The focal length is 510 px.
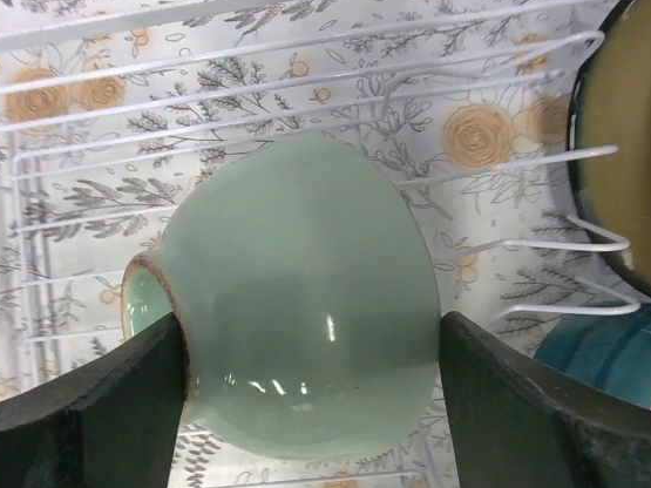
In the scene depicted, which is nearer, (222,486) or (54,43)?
(222,486)

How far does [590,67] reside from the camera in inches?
8.97

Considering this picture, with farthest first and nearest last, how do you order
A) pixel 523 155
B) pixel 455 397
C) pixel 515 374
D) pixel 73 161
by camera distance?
pixel 73 161
pixel 523 155
pixel 455 397
pixel 515 374

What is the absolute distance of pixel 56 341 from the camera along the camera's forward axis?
296mm

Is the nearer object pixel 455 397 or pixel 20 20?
pixel 455 397

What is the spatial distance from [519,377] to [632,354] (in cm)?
11.0

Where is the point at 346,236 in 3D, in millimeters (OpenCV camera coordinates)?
(6, -2, 136)

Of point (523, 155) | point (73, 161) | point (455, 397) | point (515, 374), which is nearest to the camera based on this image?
point (515, 374)

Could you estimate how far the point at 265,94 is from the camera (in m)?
0.294

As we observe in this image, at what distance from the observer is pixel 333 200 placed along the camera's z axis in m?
0.141

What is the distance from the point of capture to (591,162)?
242 millimetres

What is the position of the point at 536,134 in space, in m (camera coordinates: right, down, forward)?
(0.115, -0.060, 0.281)

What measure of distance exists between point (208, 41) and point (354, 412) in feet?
0.802

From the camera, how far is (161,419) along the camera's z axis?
0.376 feet

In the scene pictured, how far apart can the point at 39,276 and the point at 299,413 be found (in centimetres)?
23.7

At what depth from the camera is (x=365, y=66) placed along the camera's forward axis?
291mm

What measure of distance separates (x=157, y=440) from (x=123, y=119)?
0.778 ft

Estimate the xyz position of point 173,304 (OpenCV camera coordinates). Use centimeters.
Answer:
(-4.0, 1.6, 13.2)

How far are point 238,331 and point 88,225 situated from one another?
20.9 centimetres

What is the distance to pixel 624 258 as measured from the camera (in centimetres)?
21.9

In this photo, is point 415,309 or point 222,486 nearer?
point 415,309

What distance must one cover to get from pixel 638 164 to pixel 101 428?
0.247 m

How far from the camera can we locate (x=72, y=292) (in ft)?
0.975
